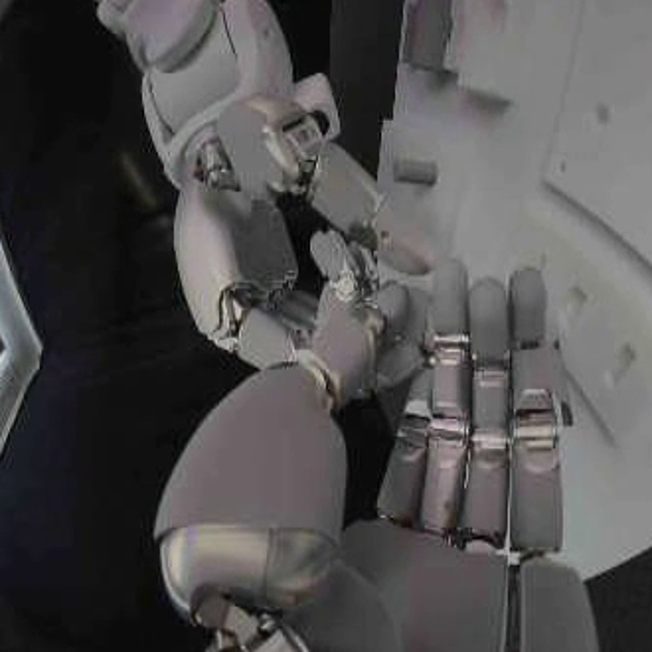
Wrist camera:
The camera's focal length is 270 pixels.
Operator: Could you check which is nearer to the camera, the spot at <477, 204> or the spot at <581, 311>? Tell me briefly.
Robot: The closer one is the spot at <581, 311>.
Operator: So how far away from us is the spot at <153, 263> in this picture? Tell me briefly.
Robot: Estimated at 1.24 metres.
Operator: i need the depth for the spot at <510, 218>
Tell me briefly.
Robot: It's roughly 0.15 metres from the lens.
Operator: i need the depth for the spot at <447, 210>
Tell me briefly.
Robot: The spot at <447, 210> sits about 0.20 metres away.
Operator: the spot at <153, 261> vs the spot at <396, 172>, which is further away
Tell me briefly.
Robot: The spot at <153, 261> is the more distant one.
